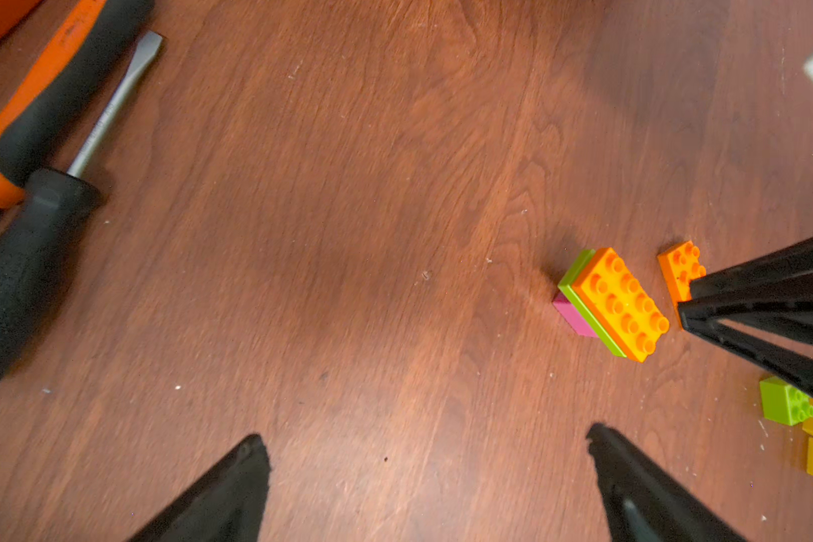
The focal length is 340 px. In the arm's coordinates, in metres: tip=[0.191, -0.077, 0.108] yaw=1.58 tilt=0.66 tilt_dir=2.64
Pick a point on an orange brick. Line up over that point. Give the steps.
Orange brick: pixel (606, 286)
Going straight down, the gripper lands at: (369, 363)
Error right in the image ≈ 0.136 m
Error up in the image ≈ 0.040 m
Image right, in the arm's axes = (cos(yaw), sin(yaw)) = (cos(1.58), sin(1.58)) = (-0.009, 1.000)
Image up, in the arm's axes = (-sin(yaw), cos(yaw)) = (-1.000, -0.009)
Move = error right * image right + error up * image up = 0.136 * (-0.009, 1.000) + 0.040 * (-1.000, -0.009) = (-0.041, 0.136) m
Goal = tip + move = (0.191, -0.077) + (-0.041, 0.136) = (0.150, 0.059) m
Distance to move = sqrt((-0.041)^2 + 0.136^2) = 0.142 m
Lined up to begin with (within 0.02 m)? 0.142 >= 0.02, so no
